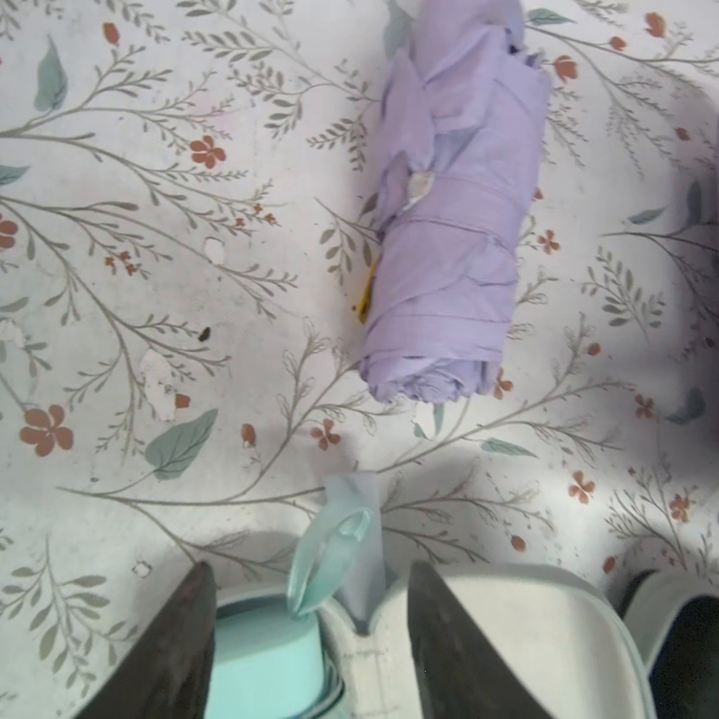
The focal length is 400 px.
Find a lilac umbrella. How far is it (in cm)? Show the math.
Location: (467, 91)
Edges: (379, 190), (526, 212)
Size in the image = sqrt((526 - 379)^2 + (212 - 190)^2) = 149 px
Real size ≈ 5.7 cm
Depth = focal length * real size / size in the image = 400 * 5.7 / 149 = 15.3 cm
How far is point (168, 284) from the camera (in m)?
0.17
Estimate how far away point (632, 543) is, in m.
0.19
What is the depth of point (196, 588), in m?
0.08
